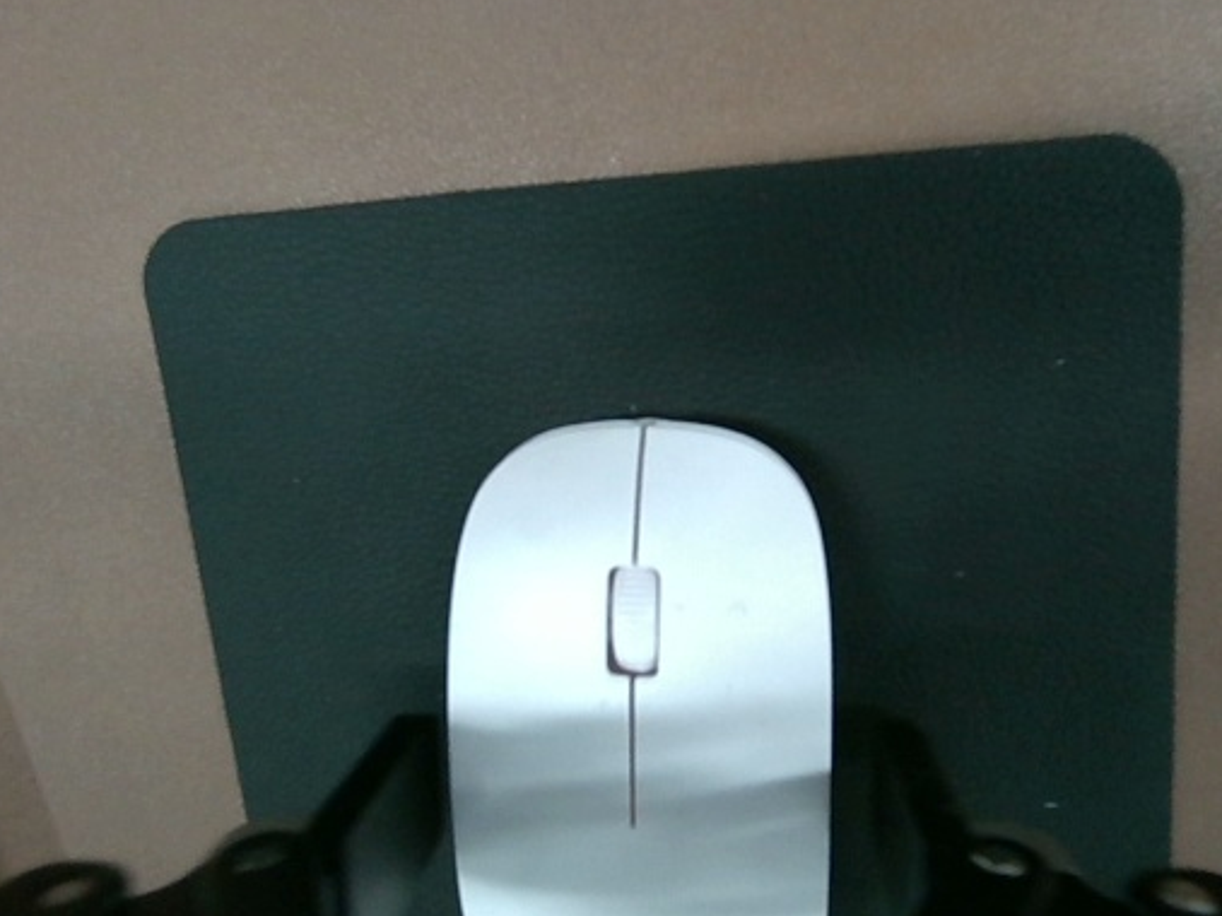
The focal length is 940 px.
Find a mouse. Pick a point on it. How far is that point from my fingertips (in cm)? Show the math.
Where the fingertips would meet: pixel (655, 787), depth ≈ 16.4 cm
Mouse: pixel (644, 671), depth ≈ 13.4 cm
Ahead = object depth - fingertip depth = 13.4 - 16.4 = -3.0 cm
Right of the fingertips ≈ 0.0 cm
Down from the fingertips ≈ -2.8 cm
Distance = √(ahead² + right² + down²) = √((-3.0)² + 0.0² + (-2.8)²) = 4.1 cm
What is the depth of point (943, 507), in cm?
14.8
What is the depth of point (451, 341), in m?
0.15
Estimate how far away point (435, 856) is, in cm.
16.7
